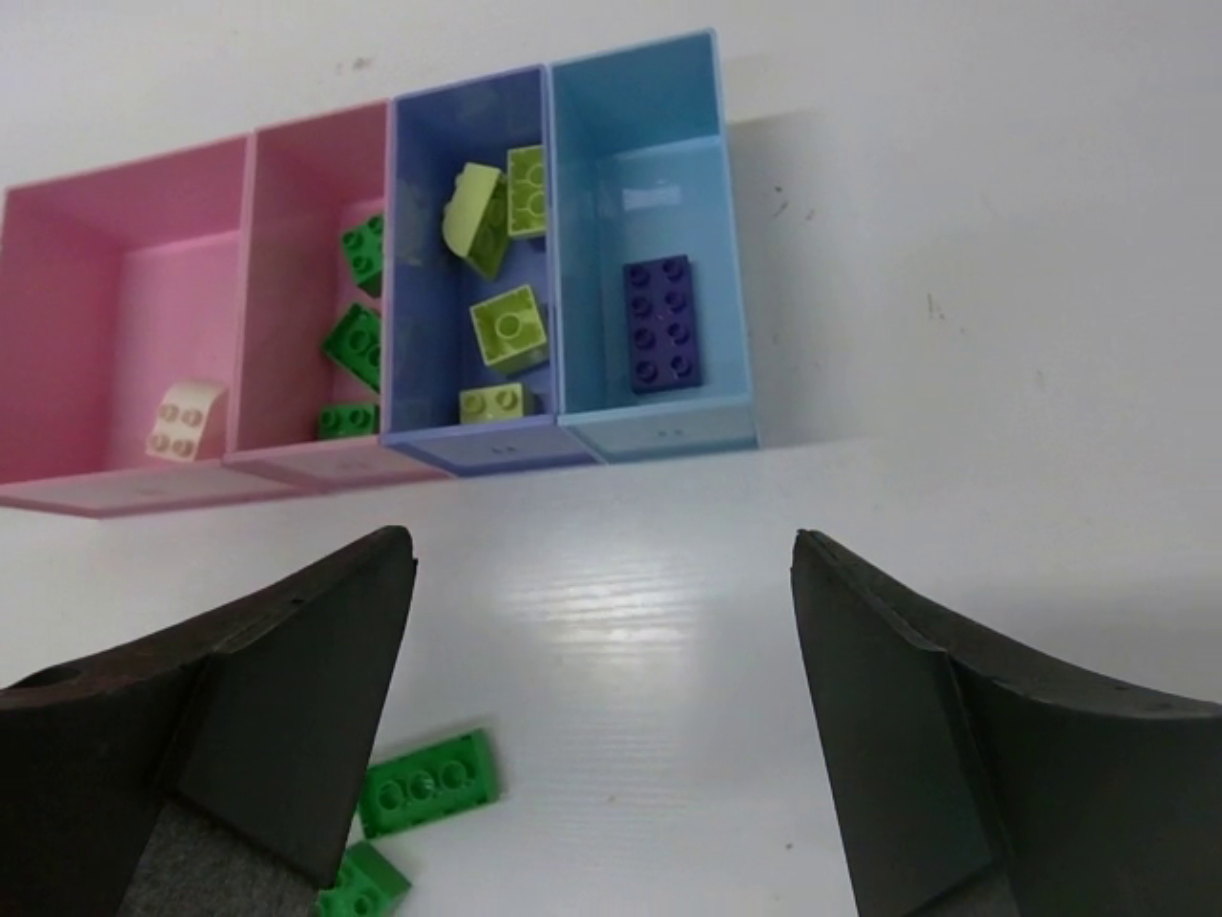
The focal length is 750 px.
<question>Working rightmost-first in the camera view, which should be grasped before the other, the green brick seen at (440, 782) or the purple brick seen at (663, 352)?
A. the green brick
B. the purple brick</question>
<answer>B.</answer>
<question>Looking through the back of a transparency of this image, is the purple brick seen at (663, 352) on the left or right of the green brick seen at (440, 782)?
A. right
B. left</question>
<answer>B.</answer>
